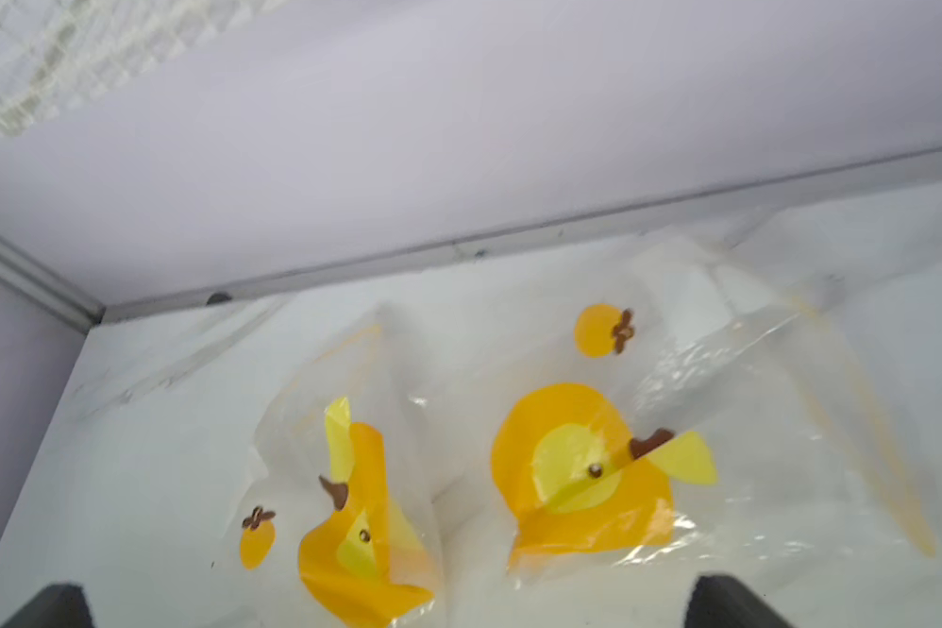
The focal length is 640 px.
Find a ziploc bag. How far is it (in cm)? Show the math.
Location: (338, 542)
Edges: (236, 519), (427, 492)
Apparent span = √((427 − 236)² + (519 − 492)²) = 193 px
Physical span ≈ 12.2 cm
Depth = focal length × physical span ÷ apparent span = 640 × 12.2 ÷ 193 = 40.5 cm
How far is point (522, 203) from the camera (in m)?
0.478
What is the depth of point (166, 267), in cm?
66.0
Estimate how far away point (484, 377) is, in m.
0.436
